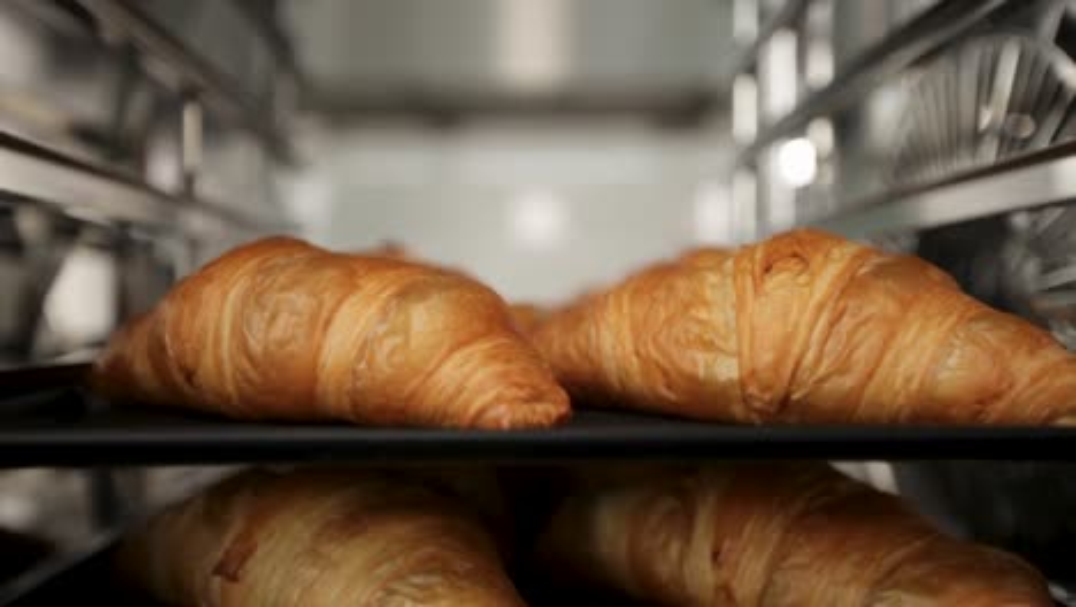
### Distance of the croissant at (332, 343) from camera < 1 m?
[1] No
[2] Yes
2

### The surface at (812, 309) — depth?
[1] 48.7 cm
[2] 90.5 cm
1

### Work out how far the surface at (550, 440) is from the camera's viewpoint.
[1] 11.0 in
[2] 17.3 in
2

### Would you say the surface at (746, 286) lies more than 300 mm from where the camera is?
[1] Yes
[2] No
1

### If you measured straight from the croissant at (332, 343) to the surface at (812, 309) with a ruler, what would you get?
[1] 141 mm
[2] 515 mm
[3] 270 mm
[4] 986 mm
1

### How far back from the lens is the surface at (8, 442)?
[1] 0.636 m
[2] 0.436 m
2

